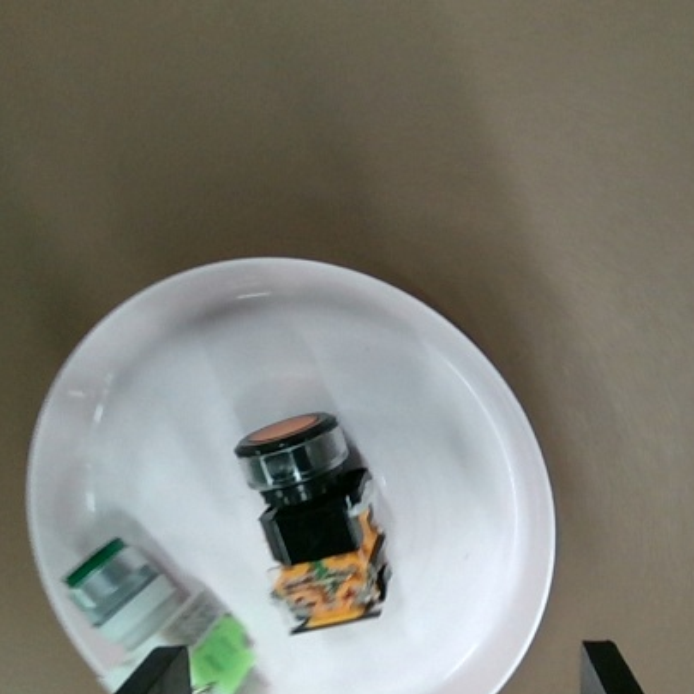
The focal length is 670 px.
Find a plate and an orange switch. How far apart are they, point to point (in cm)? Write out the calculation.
Plate: at (442, 430), depth: about 22.6 cm
Orange switch: at (316, 516), depth: about 20.9 cm
Offset in the image plane: about 4.8 cm
Depth offset = 22.6 - 20.9 = 1.7 cm
Total distance = sqrt(offset in the image plane^2 + depth offset^2) = sqrt(4.8^2 + 1.7^2) = 5.1 cm
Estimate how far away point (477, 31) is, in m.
0.205
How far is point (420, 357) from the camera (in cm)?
22.2
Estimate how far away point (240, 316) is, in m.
0.225
